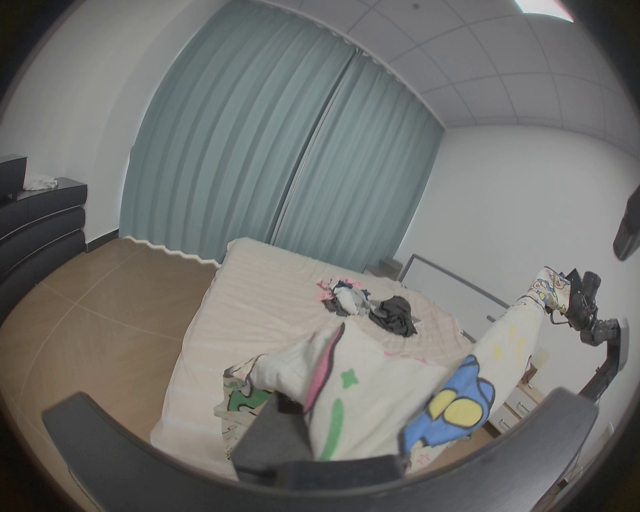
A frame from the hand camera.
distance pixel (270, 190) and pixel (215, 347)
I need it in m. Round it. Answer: 1.5 metres
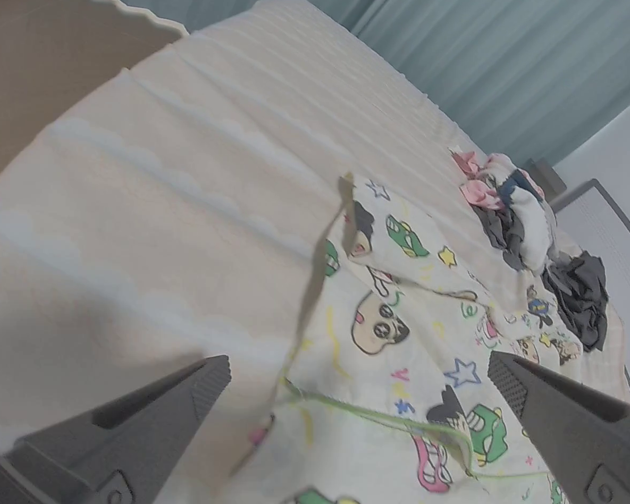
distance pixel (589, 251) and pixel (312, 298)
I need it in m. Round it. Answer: 1.9 metres
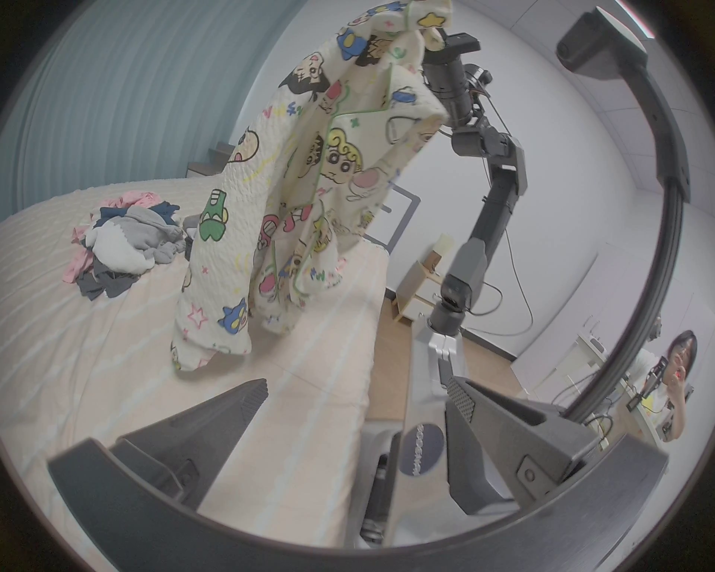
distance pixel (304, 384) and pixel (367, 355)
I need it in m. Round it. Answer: 0.2 metres
